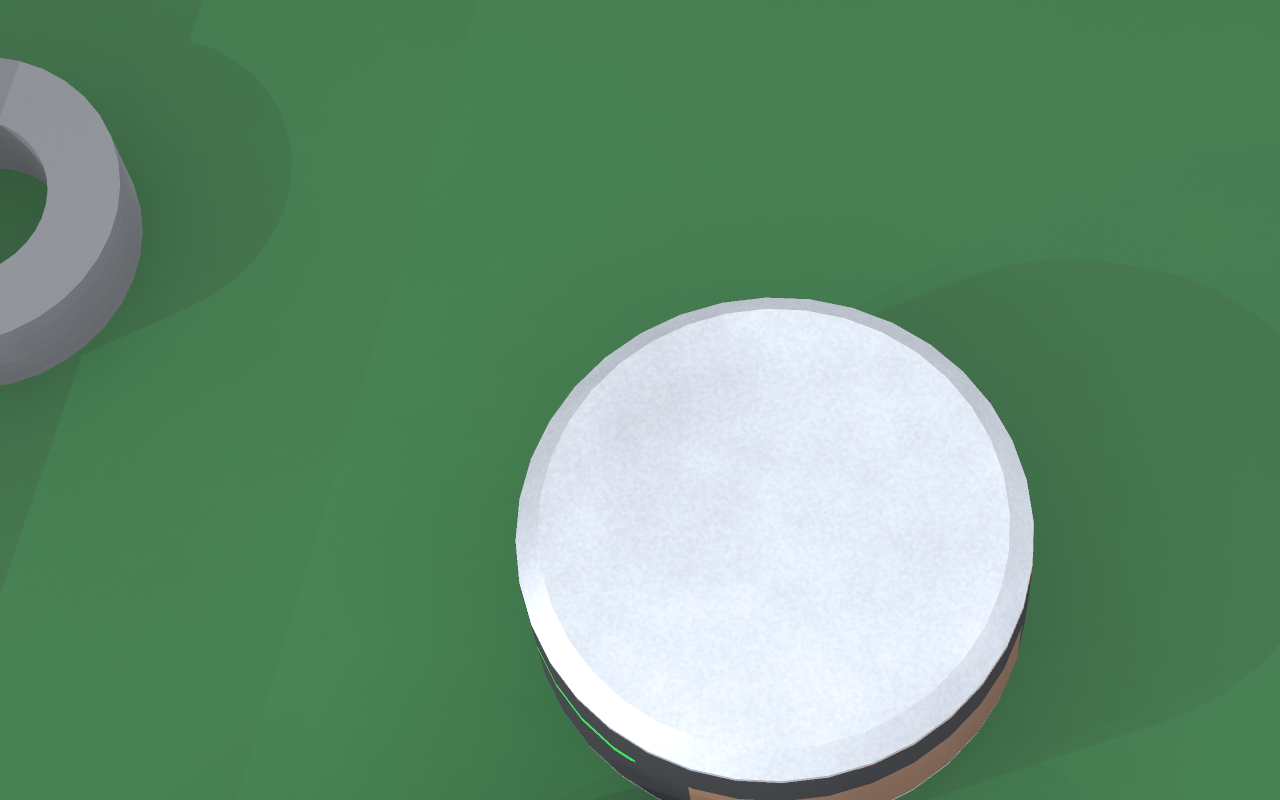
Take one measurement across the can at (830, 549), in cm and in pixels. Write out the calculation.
Real span ≈ 8.4 cm
Endpoints: (516, 549), (1032, 549)
Span in pixels = 1032 − 516 = 516 px
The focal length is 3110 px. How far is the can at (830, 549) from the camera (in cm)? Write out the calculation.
Depth = focal length × real span / span in pixels = 3110 × 8.4 / 516 = 50.6 cm
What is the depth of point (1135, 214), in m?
0.56
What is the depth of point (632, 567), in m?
0.51
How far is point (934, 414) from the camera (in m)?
0.51
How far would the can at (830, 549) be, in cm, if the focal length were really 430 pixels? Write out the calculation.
Depth = focal length × real span / span in pixels = 430 × 8.4 / 516 = 7.0 cm
